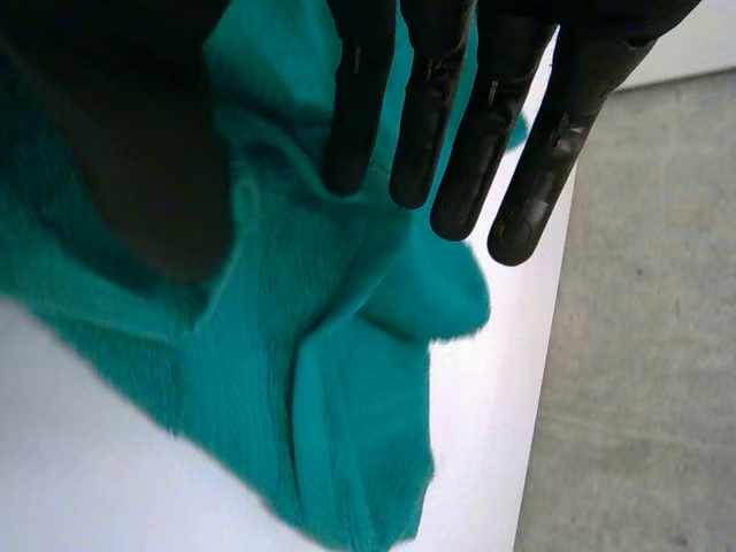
how far past point (x=550, y=497) is point (x=649, y=154), depth-wise
(in cm)
Answer:
17.5
Distance of point (x=661, y=122) from the lens, in cm?
Answer:
70.4
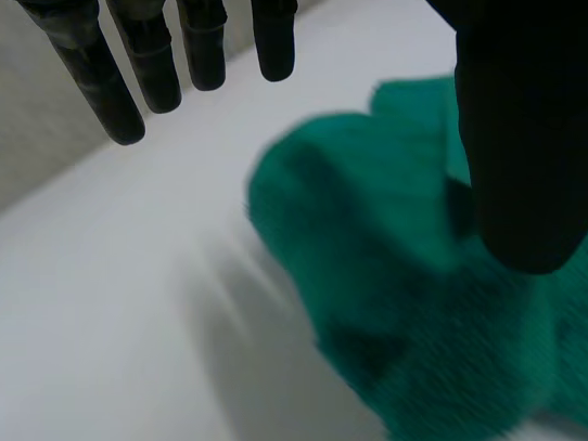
Distance of point (x=10, y=173) from the lens, in cm?
Answer:
60.5
